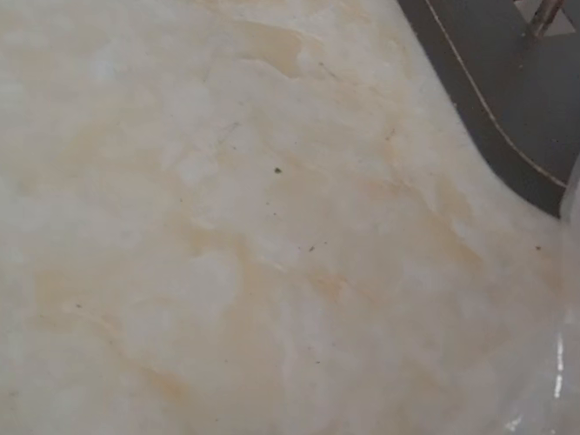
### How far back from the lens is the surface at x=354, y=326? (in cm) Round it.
Maybe 21 cm.

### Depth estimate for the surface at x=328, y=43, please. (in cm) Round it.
The depth is 29 cm.

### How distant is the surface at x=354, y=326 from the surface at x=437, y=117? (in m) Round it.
Roughly 0.11 m in a straight line.

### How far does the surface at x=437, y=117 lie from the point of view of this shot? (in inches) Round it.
That's 11 in.

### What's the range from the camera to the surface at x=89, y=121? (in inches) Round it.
The surface at x=89, y=121 sits about 9 in away.

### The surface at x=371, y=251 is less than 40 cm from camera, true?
yes

